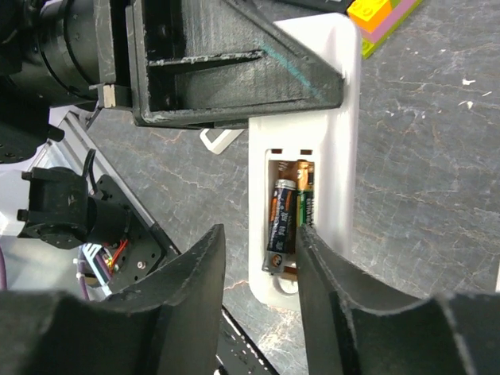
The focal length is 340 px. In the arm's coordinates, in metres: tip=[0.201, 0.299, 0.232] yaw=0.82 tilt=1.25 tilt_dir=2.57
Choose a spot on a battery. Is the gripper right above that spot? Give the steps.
Battery: at (284, 202)
Going straight down, the gripper lands at: (267, 233)
Gap right in the picture ≈ 0.010 m
Gap up in the picture ≈ 0.012 m
Picture right, in the arm's axes = (cos(yaw), sin(yaw)) = (cos(0.82), sin(0.82)) = (0.682, 0.731)
Picture up, in the arm's axes = (-sin(yaw), cos(yaw)) = (-0.731, 0.682)
Move = gap right · picture right + gap up · picture up = 0.010 · (0.682, 0.731) + 0.012 · (-0.731, 0.682) = (-0.002, 0.015) m
New position = tip + move = (0.201, 0.299) + (-0.002, 0.015) = (0.199, 0.314) m
Length of the move = √((-0.002)² + 0.015²) = 0.015 m
Lined up (within 0.02 m)? 0.015 < 0.02, so yes
